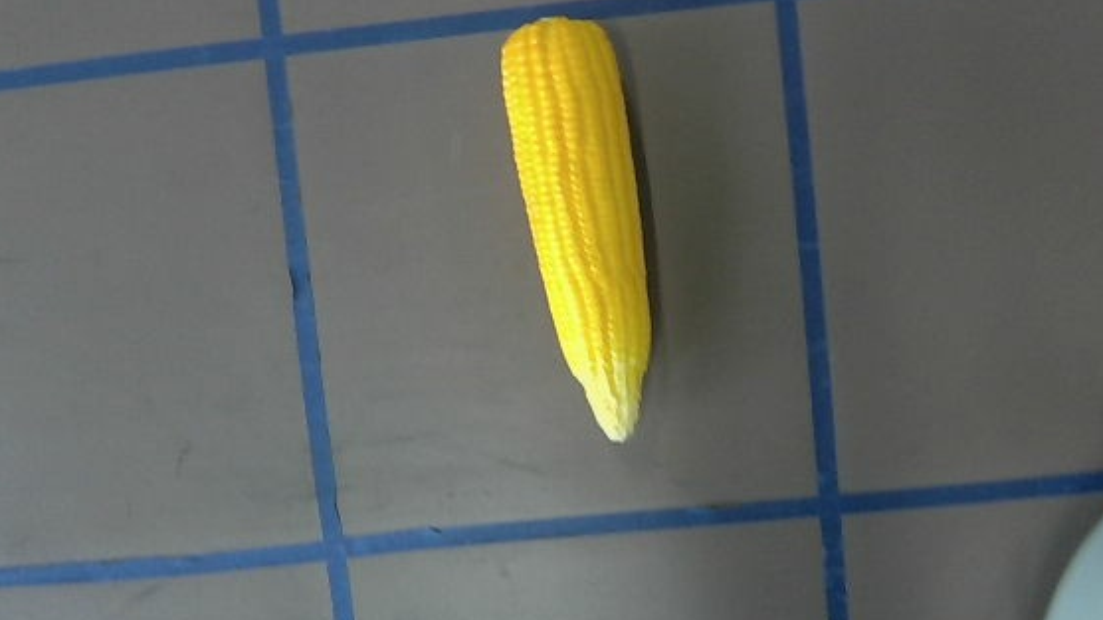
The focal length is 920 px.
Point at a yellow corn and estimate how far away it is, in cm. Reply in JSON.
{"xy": [559, 74], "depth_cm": 38.0}
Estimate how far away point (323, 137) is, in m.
0.434
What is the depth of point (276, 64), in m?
0.432
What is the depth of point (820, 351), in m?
0.431
